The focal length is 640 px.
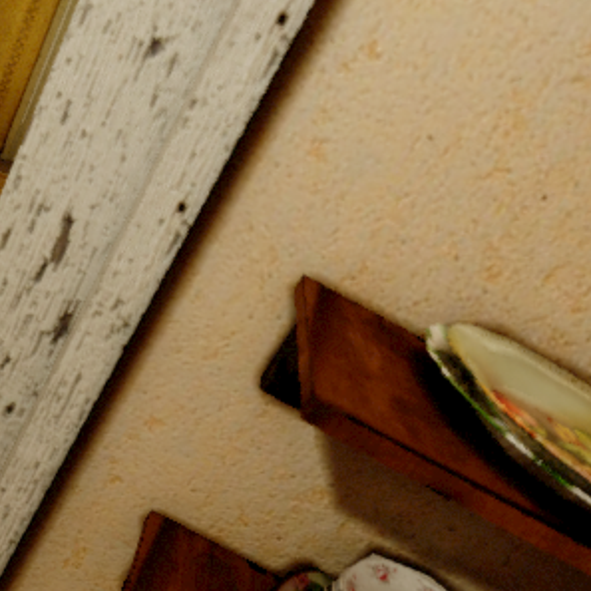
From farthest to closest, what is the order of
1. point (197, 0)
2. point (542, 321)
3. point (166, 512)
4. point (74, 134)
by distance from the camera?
point (166, 512) > point (542, 321) > point (74, 134) > point (197, 0)

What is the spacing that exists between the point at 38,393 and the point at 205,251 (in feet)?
0.95

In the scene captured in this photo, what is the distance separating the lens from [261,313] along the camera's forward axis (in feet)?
2.46

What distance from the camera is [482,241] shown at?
0.73 meters

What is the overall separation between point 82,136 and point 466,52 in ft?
1.30

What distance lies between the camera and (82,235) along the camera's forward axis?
2.30ft

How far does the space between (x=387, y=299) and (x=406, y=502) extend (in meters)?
0.28

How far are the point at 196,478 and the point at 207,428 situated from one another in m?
0.08

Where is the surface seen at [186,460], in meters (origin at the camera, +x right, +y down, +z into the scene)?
(-0.15, 0.22, 0.82)

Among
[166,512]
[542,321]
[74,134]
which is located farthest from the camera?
[166,512]

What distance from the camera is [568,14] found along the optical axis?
0.65 m

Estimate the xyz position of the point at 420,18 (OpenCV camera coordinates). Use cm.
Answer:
(11, -27, 65)

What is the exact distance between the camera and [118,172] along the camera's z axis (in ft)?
2.22

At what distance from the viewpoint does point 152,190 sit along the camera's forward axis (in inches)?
24.9

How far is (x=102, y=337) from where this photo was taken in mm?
691

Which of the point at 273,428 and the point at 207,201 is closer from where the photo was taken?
the point at 207,201

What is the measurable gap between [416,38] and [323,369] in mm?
346

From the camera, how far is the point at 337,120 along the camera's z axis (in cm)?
68

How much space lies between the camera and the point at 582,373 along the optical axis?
31.0 inches

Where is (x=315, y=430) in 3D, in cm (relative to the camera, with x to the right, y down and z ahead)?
(2, 17, 81)

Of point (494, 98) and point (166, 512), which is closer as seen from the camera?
point (494, 98)

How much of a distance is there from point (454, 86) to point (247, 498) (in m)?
0.55

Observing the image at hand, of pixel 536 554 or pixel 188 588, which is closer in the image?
pixel 188 588
